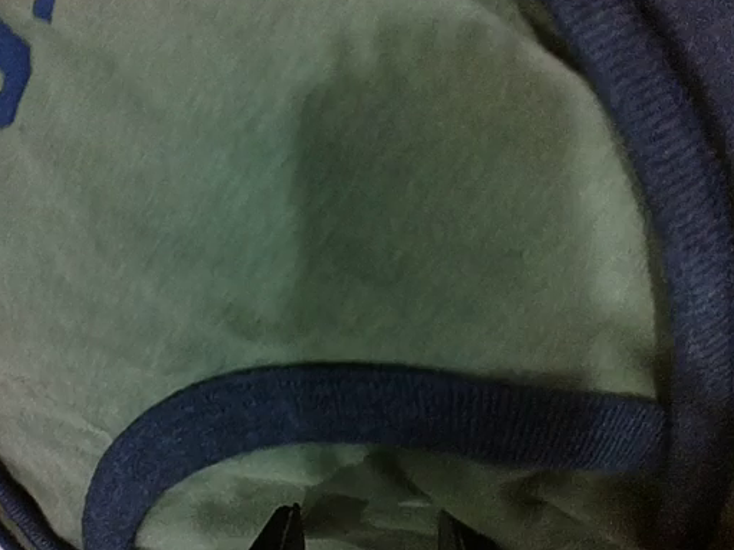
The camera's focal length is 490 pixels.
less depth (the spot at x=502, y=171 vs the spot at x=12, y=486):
the spot at x=502, y=171
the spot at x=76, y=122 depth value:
2.8 in
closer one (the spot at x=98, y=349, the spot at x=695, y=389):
the spot at x=695, y=389
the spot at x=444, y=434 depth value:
3.0 in
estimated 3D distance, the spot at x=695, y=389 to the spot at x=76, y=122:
4.3 in
